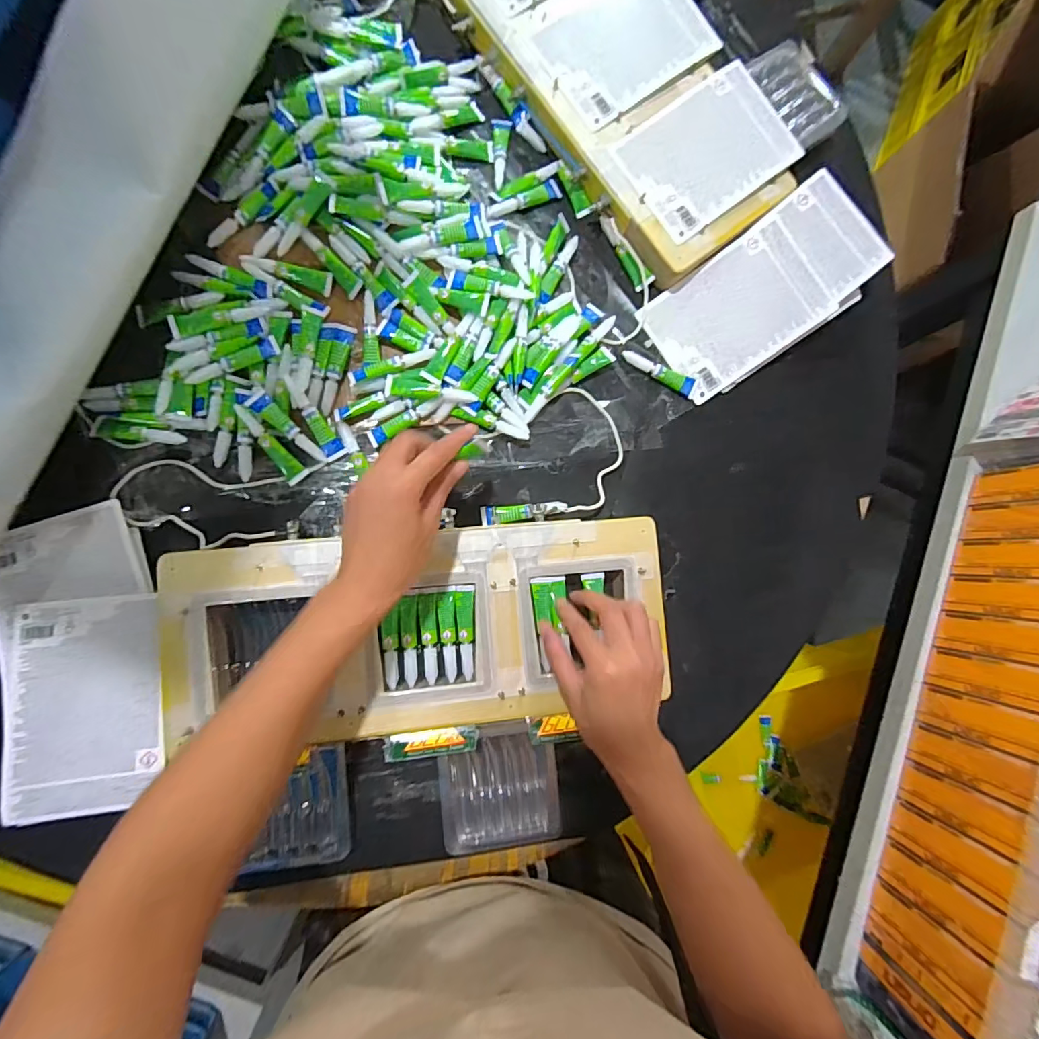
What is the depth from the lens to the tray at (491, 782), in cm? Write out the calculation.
Edge pixels: (499, 727), (499, 849)
Physical span across the line of sight ≈ 11.1 cm
Span in pixels = 849 - 727 = 122 px
Focal length ≈ 500 px
Distance from the camera = focal length × physical span / span in pixels = 500 × 11.1 / 122 = 45.5 cm
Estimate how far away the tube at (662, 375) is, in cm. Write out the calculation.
Edge pixels: (620, 355), (694, 390)
Physical span across the line of sight ≈ 8.2 cm
Span in pixels = √((694 - 620)² + (390 - 355)²) = 82 px
Distance from the camera = focal length × physical span / span in pixels = 500 × 8.2 / 82 = 50.0 cm
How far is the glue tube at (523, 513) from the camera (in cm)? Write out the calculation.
Edge pixels: (480, 516), (567, 510)
Physical span across the line of sight ≈ 8.2 cm
Span in pixels = √((567 - 480)² + (516 - 510)²) = 87 px
Distance from the camera = focal length × physical span / span in pixels = 500 × 8.2 / 87 = 47.1 cm
